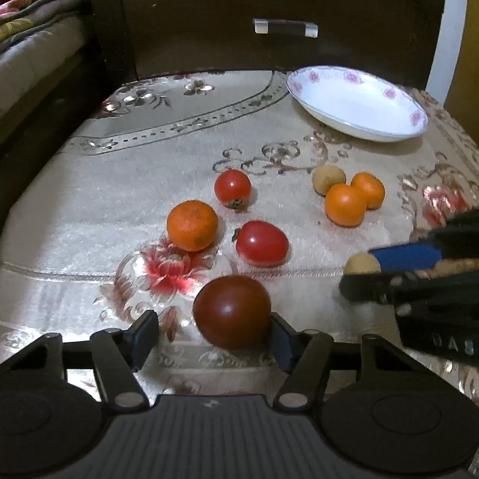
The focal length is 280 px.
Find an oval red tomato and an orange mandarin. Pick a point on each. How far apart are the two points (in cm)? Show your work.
Oval red tomato: pixel (263, 243), depth ≈ 16.8 cm
Orange mandarin: pixel (192, 225), depth ≈ 17.5 cm
Difference in the image plane ≈ 4.5 cm
Depth difference = 17.5 - 16.8 = 0.7 cm
Total distance = √(difference in the image plane² + depth difference²) = √(4.5² + 0.7²) = 4.6 cm
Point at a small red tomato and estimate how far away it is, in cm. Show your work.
Position in the image: (233, 188)
Opposite edges: (214, 183), (251, 194)
Span in pixels = √((251 - 214)² + (194 - 183)²) = 39 px
True span ≈ 2.9 cm
Distance from the camera = focal length × true span / span in pixels = 280 × 2.9 / 39 = 20.8 cm
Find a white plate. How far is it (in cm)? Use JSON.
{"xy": [392, 120], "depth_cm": 26.4}
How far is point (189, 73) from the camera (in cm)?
35.6
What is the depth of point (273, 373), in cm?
14.3
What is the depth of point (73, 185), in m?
0.234
